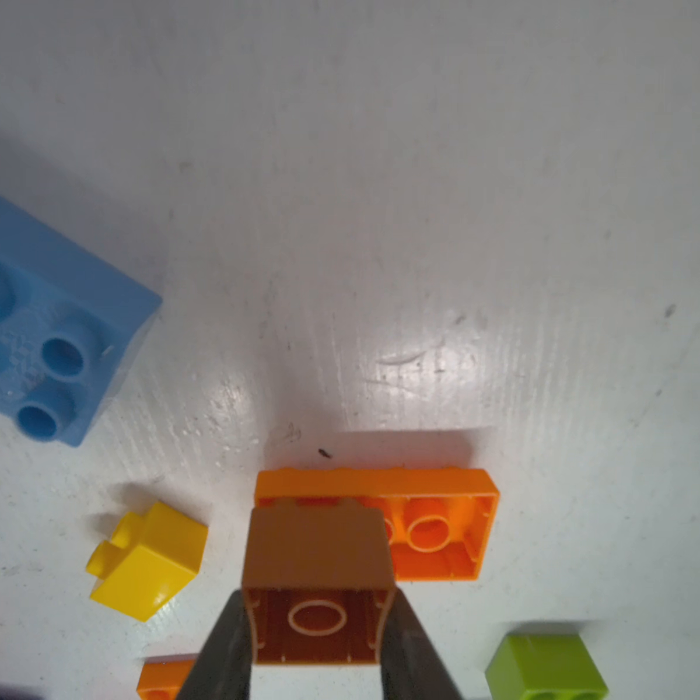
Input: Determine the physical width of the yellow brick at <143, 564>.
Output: The width of the yellow brick at <143, 564> is 1.1 in.
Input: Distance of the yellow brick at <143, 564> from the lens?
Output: From where the picture was taken, the yellow brick at <143, 564> is about 4.4 in away.
